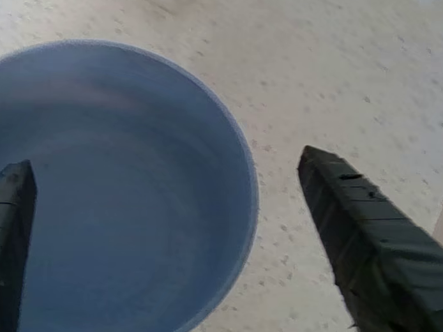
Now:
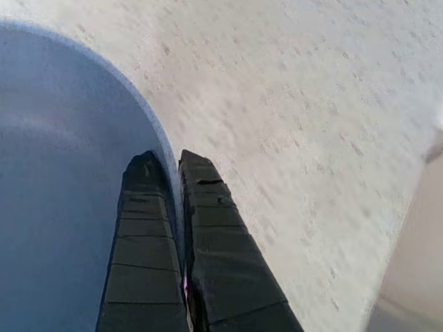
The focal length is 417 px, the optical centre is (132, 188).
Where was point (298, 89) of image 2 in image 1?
[321, 131]
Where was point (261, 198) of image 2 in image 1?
[281, 234]
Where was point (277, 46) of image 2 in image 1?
[302, 90]
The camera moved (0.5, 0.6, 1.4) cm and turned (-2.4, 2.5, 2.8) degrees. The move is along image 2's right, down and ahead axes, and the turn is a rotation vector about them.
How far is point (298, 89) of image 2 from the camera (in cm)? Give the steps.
In image 1: (321, 131)
Lens distortion: small
Without the rotation = (321, 131) rotated by (2.4, -2.5, -2.8) degrees = (297, 106)
Disparity in y = 106 - 89 = 17 px
Pixels from centre = 106 - 188 = -82 px
Depth = (focal length * move down - pixels from centre * move ahead) / disparity = (417 * 0.6 - (-82) * 1.4) / 17 = (250.2 - (-114.8)) / 17 = 365 / 17 = 21.5 cm
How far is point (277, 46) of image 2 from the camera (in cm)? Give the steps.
In image 1: (302, 90)
Lens distortion: small
Without the rotation = (302, 90) rotated by (2.4, -2.5, -2.8) degrees = (278, 65)
Disparity in y = 65 - 46 = 19 px
Pixels from centre = 65 - 188 = -123 px
Depth = (focal length * move down - pixels from centre * move ahead) / disparity = (417 * 0.6 - (-123) * 1.4) / 19 = (250.2 - (-172.2)) / 19 = 422.4 / 19 = 22.2 cm
